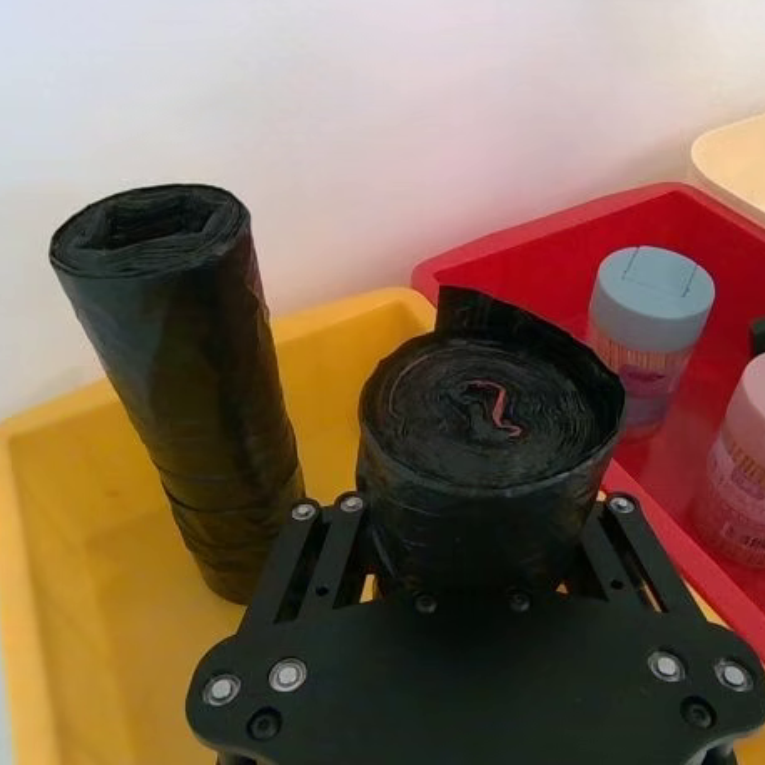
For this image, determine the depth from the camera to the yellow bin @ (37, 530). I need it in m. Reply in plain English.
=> The depth of the yellow bin @ (37, 530) is 0.23 m.
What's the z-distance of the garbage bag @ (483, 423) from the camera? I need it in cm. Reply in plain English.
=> The depth of the garbage bag @ (483, 423) is 12 cm.
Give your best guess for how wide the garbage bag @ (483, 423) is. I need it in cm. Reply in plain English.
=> Side to side, the width of the garbage bag @ (483, 423) is about 5 cm.
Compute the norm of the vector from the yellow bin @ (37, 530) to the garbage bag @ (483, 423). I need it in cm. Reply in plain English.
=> Straight-line distance, the yellow bin @ (37, 530) to the garbage bag @ (483, 423): 19 cm.
